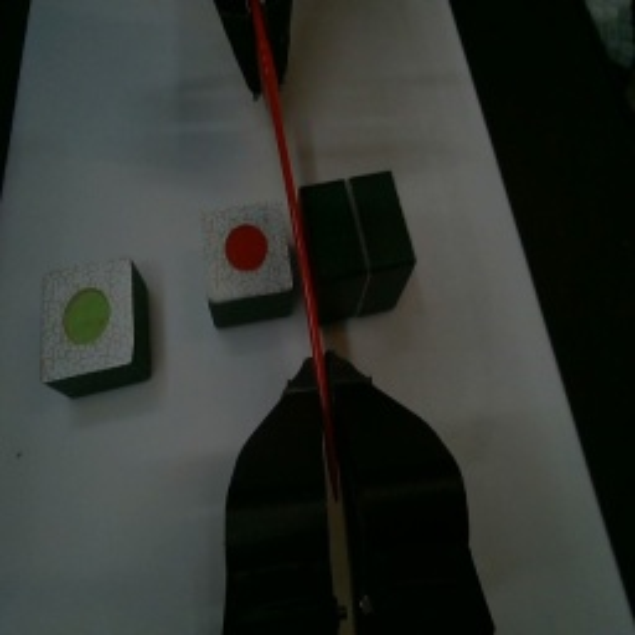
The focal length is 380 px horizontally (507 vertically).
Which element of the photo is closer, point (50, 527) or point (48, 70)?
point (50, 527)

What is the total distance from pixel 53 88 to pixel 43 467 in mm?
132

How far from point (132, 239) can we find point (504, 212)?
0.556 ft

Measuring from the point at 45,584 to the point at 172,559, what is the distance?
0.137 ft

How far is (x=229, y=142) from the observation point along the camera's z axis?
0.587 feet

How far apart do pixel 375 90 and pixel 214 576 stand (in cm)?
17.8

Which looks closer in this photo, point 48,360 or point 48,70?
point 48,360

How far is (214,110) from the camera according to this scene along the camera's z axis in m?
0.183

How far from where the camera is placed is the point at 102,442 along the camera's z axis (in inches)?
5.54

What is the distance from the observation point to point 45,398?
0.144 m

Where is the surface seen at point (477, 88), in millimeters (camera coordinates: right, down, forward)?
(83, -92, 198)

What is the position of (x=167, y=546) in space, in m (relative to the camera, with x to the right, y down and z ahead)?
(-0.053, 0.059, 0.133)

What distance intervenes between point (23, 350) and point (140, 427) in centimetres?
5.4

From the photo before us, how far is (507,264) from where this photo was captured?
0.172 m

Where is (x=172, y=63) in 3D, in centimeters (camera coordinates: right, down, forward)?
(-7.2, -9.7, 18.7)

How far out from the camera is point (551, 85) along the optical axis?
0.665ft

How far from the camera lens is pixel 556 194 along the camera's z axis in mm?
185

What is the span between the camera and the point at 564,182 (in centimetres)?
18.7

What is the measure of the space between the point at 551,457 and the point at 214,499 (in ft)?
0.434

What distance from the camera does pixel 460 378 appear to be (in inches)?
6.18
